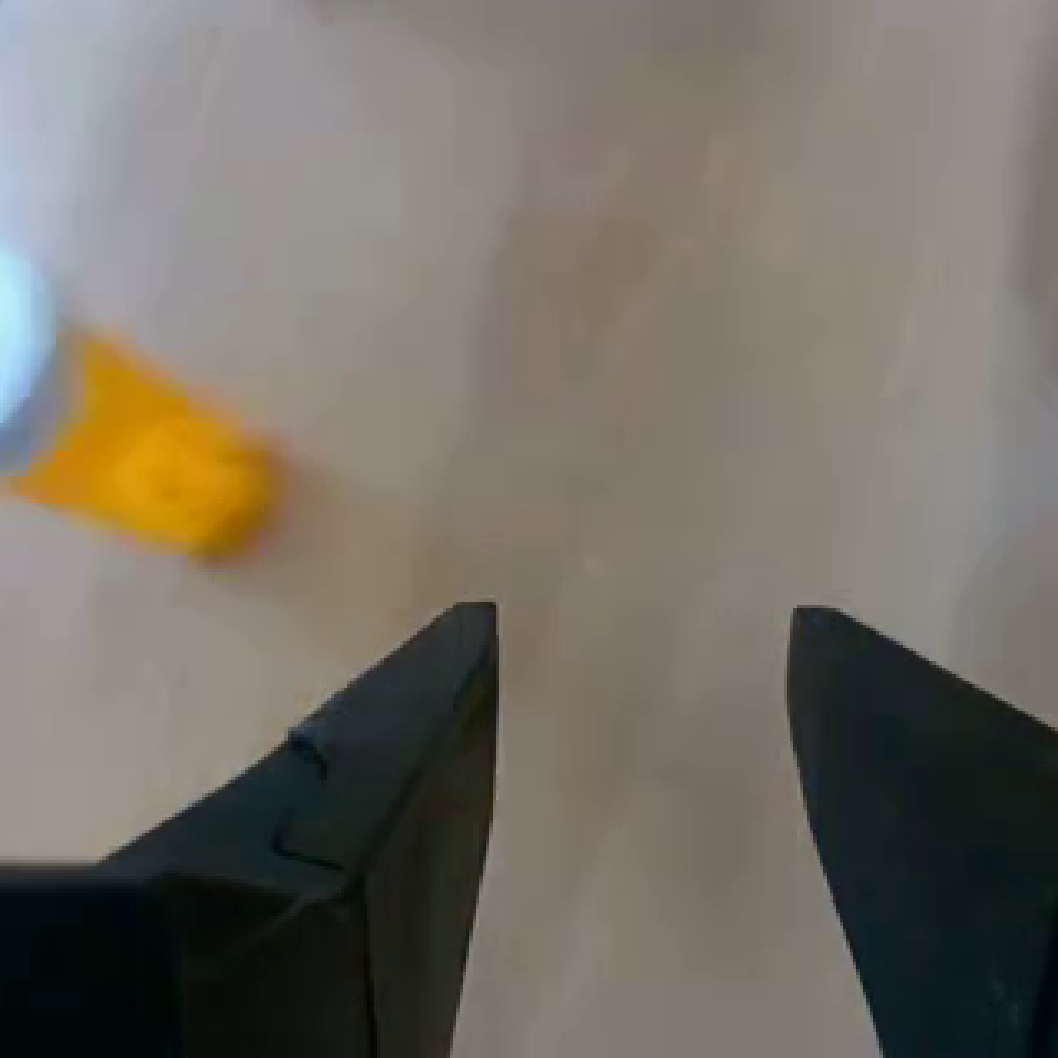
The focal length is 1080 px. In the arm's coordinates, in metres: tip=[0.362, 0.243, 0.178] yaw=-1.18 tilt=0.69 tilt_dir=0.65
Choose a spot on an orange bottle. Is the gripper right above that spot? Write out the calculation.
Orange bottle: at (28, 421)
Going straight down, the gripper lands at: (702, 698)
Error right in the image ≈ -0.064 m
Error up in the image ≈ 0.024 m
Image right, in the arm's axes = (cos(yaw), sin(yaw)) = (cos(-1.18), sin(-1.18)) = (0.381, -0.925)
Image up, in the arm's axes = (-sin(yaw), cos(yaw)) = (0.925, 0.381)
Move = error right × image right + error up × image up = -0.064 × (0.381, -0.925) + 0.024 × (0.925, 0.381) = (-0.002, 0.068) m
Goal = tip + move = (0.362, 0.243) + (-0.002, 0.068) = (0.360, 0.311) m
Length of the move = √((-0.002)² + 0.068²) = 0.068 m
Lined up (within 0.02 m)? 0.068 ≥ 0.02, so no
